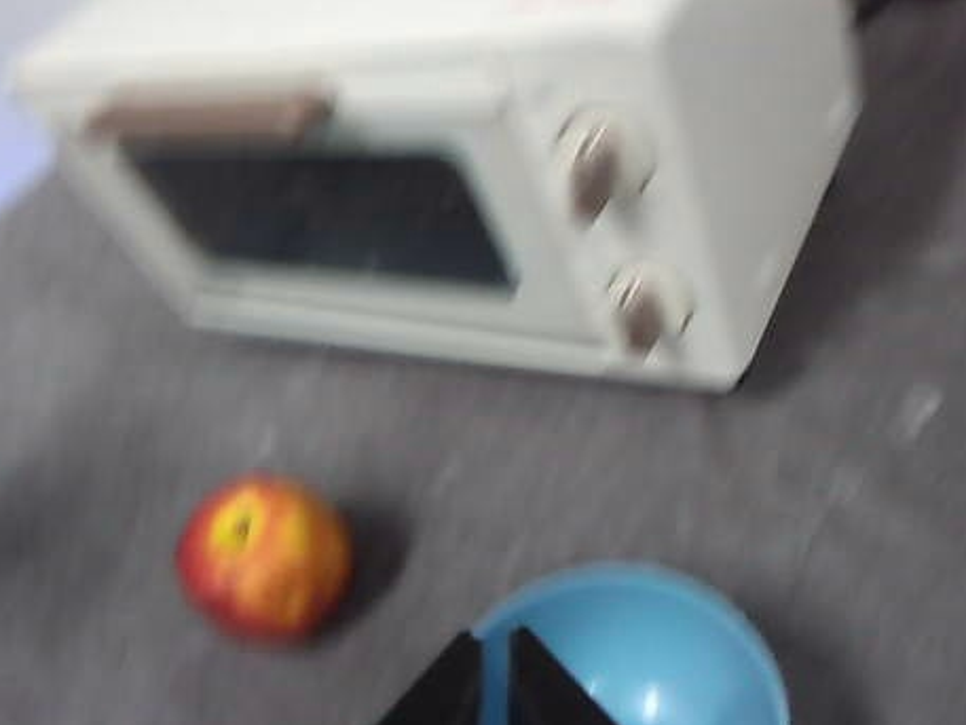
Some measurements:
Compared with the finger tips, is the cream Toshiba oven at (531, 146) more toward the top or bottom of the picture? Top.
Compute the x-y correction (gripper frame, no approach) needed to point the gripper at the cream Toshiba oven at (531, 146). Right 1.5 cm, up 4.2 cm.
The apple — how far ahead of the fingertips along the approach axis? 25.8 cm.
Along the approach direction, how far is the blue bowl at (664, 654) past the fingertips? 19.3 cm.
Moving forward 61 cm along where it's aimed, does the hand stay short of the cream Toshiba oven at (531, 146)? No.
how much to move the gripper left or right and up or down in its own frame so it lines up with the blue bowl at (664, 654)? Right 6.4 cm, down 13.2 cm.
